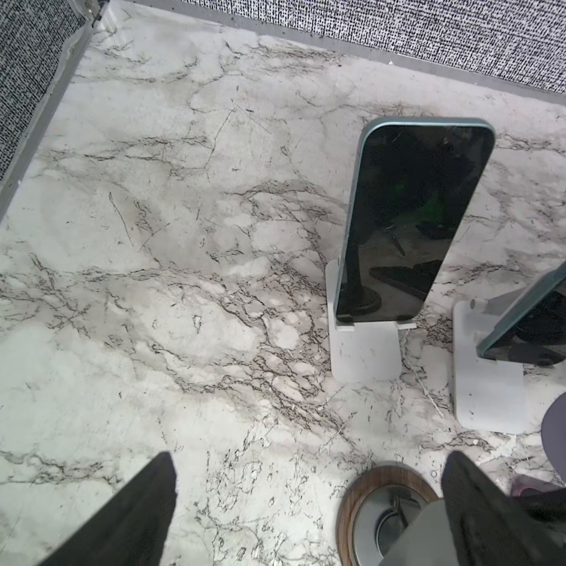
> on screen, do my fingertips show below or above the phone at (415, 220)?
below
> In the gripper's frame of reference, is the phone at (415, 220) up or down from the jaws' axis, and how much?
1.4 in up
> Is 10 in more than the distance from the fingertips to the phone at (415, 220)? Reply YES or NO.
YES
